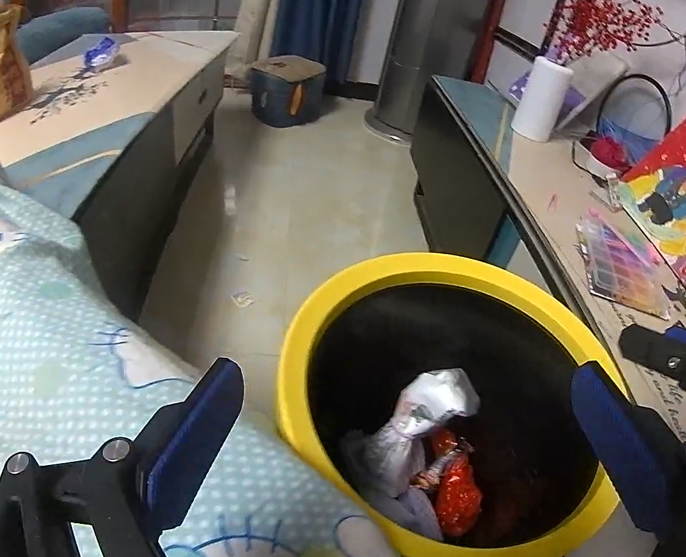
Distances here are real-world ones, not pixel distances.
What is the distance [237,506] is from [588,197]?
0.775m

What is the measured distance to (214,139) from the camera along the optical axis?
4.843 feet

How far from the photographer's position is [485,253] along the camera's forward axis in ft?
2.427

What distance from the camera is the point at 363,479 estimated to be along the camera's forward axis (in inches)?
15.92

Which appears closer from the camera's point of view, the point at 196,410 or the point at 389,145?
the point at 196,410

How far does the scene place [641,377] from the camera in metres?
0.371

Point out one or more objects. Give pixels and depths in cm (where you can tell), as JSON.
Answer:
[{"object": "Hello Kitty blanket", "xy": [13, 295]}, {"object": "blue wrapper", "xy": [101, 51], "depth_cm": 83.4}, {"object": "white crumpled wrapper", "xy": [432, 414], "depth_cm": 36.3}, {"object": "yellow-rimmed black bin", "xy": [412, 268], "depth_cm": 34.3}, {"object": "red wrapper", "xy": [458, 487], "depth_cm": 40.0}]

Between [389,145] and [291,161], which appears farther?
[389,145]

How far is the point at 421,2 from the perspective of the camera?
1307 millimetres

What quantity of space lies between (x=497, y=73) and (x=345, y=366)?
1.595 meters

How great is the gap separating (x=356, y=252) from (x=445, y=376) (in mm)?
782

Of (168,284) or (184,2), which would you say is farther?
(184,2)

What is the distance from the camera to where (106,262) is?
0.615m

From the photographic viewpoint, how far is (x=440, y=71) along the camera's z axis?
1514 millimetres

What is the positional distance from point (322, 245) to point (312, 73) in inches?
33.36

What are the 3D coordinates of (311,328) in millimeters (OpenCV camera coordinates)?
(-22, 34, 280)

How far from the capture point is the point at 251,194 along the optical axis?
125.9 cm

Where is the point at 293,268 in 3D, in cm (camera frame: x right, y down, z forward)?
(-12.9, -2.4, 105.6)
